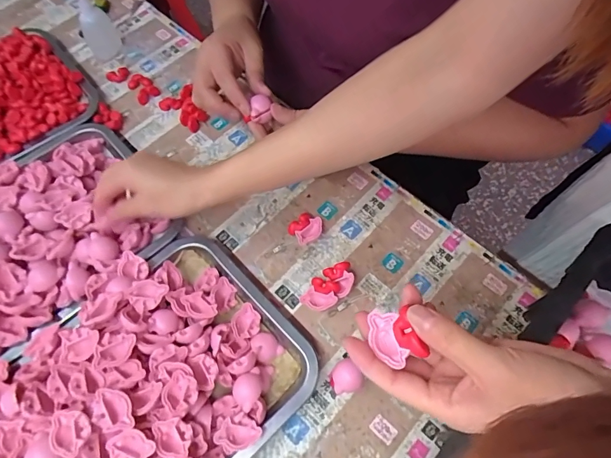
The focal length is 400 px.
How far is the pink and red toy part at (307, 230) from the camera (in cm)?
44.3
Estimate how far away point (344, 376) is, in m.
0.36
